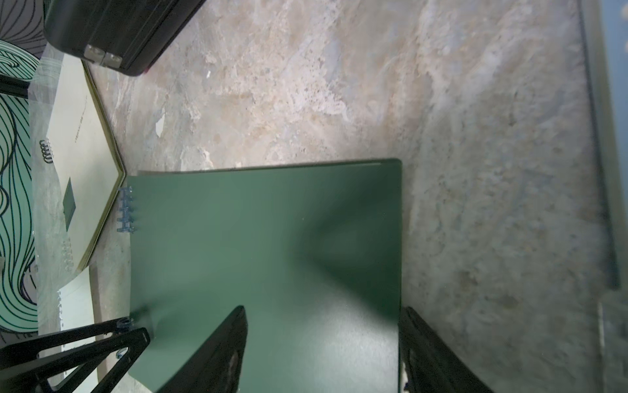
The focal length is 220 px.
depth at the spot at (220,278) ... 152 millimeters.
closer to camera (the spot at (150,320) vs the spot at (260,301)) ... The spot at (260,301).
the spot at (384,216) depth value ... 97 millimeters.
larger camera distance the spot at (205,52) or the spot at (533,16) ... The spot at (205,52).
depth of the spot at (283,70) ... 133 millimeters.
